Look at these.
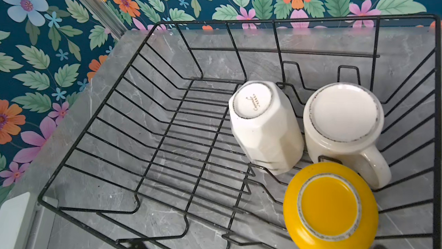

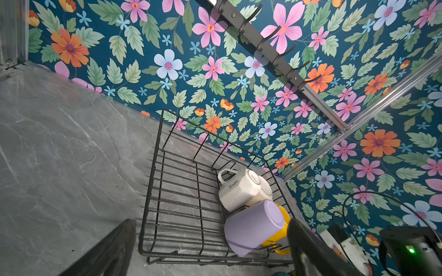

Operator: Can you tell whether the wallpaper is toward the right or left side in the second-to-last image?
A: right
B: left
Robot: B
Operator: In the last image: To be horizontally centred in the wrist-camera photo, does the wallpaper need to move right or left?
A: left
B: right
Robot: A
